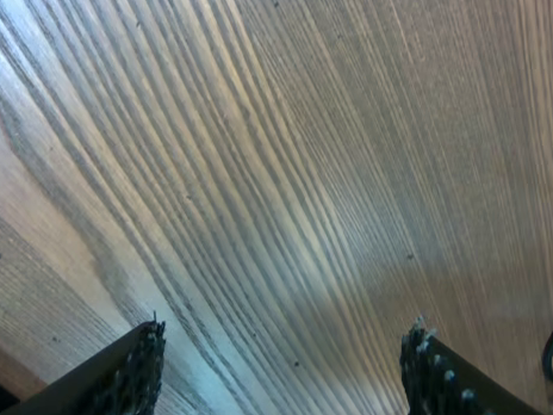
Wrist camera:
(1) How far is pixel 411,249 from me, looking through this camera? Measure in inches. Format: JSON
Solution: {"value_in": 9.4}
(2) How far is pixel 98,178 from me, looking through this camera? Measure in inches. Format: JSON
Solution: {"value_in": 7.6}
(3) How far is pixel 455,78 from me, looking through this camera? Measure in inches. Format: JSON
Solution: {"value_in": 7.6}
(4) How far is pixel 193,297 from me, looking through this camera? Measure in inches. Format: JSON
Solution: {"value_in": 9.2}
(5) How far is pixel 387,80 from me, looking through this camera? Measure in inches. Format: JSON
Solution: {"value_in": 7.4}
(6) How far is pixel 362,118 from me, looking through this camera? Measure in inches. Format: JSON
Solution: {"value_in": 7.7}
